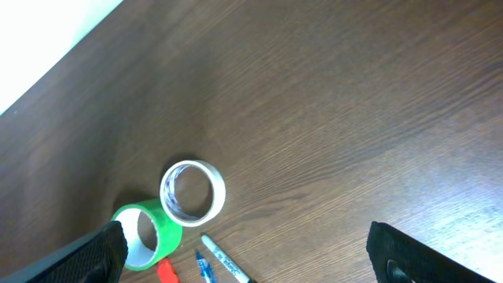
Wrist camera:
### To find the green tape roll in a copy of this photo flipped top-to-bottom, should you look on the right or left?
A. right B. left
B

### Which side border of the image, right or left, has less space between it and the green tape roll?
A. left B. right
A

